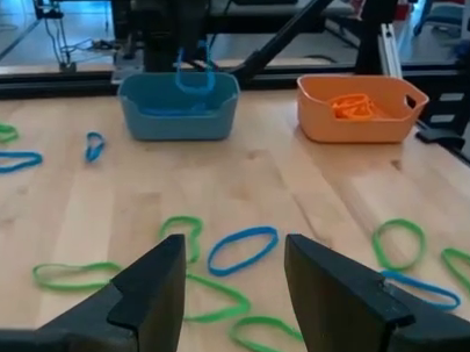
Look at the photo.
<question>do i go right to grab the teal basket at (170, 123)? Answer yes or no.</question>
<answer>no</answer>
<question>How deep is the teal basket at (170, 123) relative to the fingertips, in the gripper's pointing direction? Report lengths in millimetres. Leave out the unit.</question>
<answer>376</answer>
